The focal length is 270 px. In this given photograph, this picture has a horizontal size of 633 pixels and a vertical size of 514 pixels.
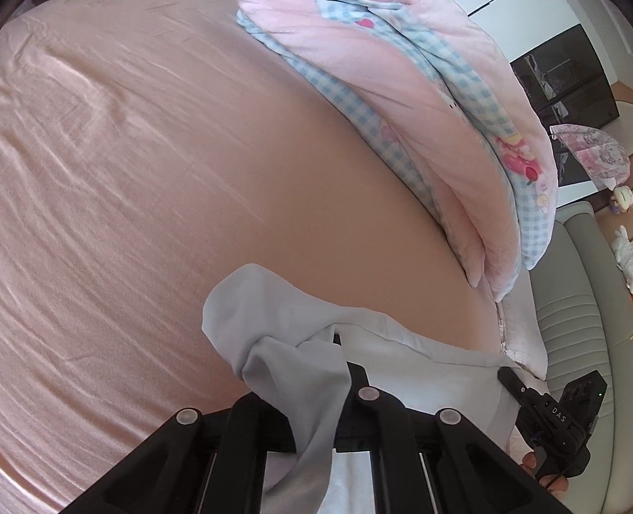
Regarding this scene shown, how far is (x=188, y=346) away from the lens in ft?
0.50

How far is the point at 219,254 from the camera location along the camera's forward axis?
19.5 centimetres

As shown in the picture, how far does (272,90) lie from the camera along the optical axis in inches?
14.07

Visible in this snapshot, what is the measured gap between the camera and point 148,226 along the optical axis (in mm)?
166

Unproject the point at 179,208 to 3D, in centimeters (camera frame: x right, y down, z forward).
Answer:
(-10.8, -3.9, 18.8)

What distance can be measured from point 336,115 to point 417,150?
16.7 cm

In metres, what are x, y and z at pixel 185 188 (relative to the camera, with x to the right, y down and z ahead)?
(-0.110, -0.059, 0.198)

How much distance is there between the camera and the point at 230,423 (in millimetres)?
64

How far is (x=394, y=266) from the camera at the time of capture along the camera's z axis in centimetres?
34.7

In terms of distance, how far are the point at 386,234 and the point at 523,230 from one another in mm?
415

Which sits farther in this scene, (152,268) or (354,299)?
(354,299)

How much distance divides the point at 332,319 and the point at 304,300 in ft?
0.06

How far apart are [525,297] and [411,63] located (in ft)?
3.00

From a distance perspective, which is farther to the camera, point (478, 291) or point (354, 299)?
point (478, 291)

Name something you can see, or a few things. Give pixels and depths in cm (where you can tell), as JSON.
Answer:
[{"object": "pink bed sheet", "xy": [147, 170], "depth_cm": 18.0}, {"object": "grey sofa", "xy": [580, 300]}, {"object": "pale blue-white garment", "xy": [268, 317]}]

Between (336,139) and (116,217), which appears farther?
(336,139)

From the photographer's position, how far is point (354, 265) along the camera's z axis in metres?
0.29

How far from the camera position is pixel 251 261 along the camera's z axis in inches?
8.33
